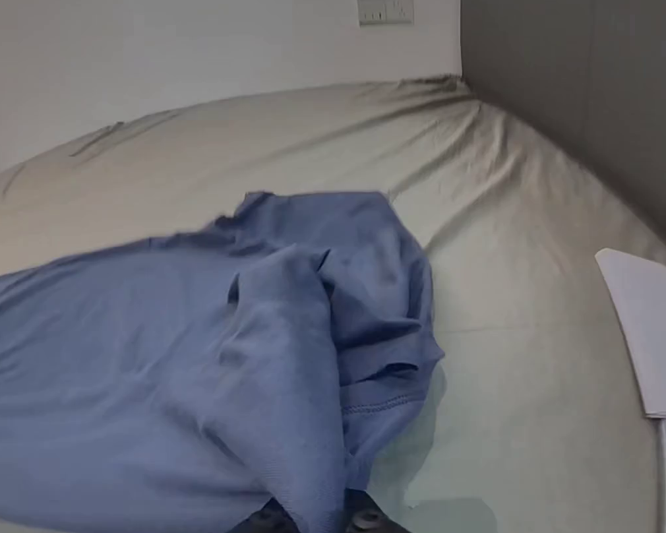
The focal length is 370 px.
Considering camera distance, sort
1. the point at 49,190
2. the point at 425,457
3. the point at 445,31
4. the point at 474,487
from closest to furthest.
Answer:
the point at 474,487 → the point at 425,457 → the point at 49,190 → the point at 445,31

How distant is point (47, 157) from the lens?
1.130m

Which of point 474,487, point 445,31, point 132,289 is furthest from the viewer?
point 445,31

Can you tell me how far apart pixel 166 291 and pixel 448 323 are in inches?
10.13

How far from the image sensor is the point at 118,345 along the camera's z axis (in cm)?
27.8

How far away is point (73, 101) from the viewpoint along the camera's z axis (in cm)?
114.9

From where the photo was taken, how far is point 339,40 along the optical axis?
3.669 feet

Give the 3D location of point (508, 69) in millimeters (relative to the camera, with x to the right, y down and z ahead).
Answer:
(412, -490, 772)

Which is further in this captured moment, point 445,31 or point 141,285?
point 445,31

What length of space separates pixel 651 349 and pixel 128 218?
2.231 ft

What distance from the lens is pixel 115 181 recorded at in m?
0.698

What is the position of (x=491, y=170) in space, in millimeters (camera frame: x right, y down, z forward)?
(241, -154, 538)

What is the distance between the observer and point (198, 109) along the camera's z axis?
3.736 feet

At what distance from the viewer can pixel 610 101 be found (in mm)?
439

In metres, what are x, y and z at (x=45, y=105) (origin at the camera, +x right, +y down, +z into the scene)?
(-1.122, -0.699, 1.134)

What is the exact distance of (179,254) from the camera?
1.278ft

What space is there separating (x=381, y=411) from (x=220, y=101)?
1.252 m

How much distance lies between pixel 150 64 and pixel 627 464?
152.4cm

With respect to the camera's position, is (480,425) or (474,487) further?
(480,425)

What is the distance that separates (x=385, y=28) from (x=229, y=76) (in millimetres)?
538

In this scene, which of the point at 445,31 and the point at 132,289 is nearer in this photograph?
the point at 132,289

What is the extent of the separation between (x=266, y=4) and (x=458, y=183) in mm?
990

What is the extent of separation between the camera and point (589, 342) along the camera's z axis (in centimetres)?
26.5
